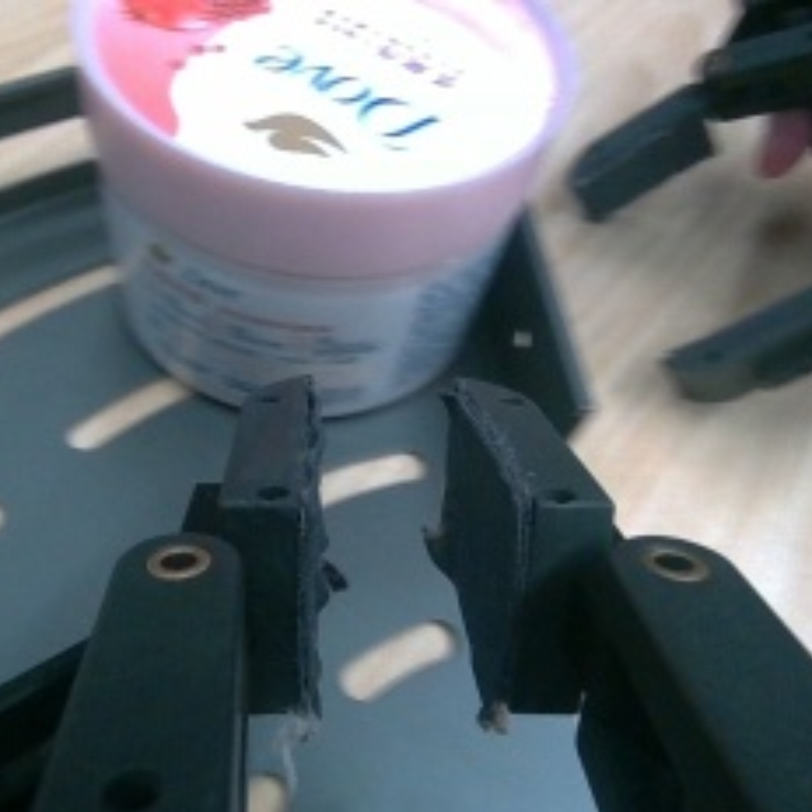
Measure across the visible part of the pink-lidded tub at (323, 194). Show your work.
Actual size ~ 8.1 cm
Opposite edges: (106, 208), (519, 208)
Size in the image = 519 - 106 = 413 px
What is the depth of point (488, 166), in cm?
13.1
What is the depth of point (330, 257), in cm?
13.4
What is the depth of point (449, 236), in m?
0.14
